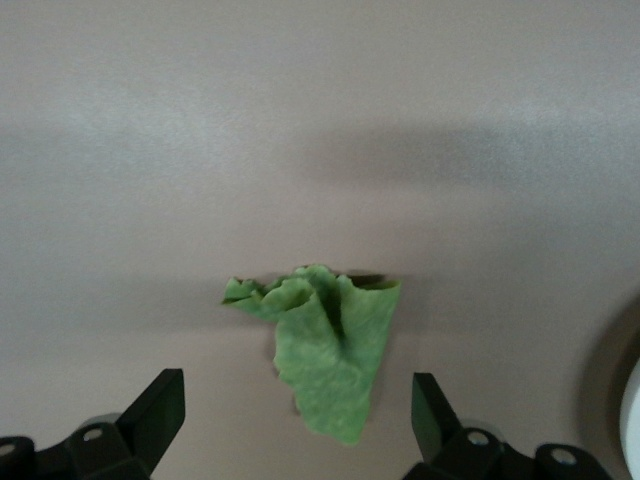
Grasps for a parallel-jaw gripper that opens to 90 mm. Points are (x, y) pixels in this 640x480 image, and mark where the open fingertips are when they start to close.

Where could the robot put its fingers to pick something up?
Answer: [[258, 340], [394, 353]]

